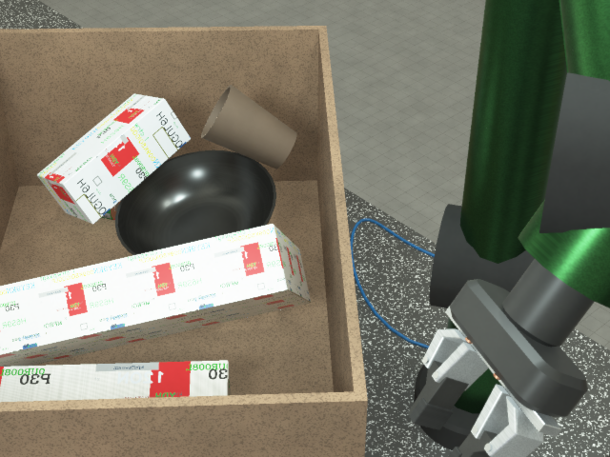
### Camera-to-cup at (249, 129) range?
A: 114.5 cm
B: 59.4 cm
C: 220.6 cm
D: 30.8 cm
A

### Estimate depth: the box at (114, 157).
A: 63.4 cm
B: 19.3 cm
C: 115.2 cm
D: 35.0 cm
C

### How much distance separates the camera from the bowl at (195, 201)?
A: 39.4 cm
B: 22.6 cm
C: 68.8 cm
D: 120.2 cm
D

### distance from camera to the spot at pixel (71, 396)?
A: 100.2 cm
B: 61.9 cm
A

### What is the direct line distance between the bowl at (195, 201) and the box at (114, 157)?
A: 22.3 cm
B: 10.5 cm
B

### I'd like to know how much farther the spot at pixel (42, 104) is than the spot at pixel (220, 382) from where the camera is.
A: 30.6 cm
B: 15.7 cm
A

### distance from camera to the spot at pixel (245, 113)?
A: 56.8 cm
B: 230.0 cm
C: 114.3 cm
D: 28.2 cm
C

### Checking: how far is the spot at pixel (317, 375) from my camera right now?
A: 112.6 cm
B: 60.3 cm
A

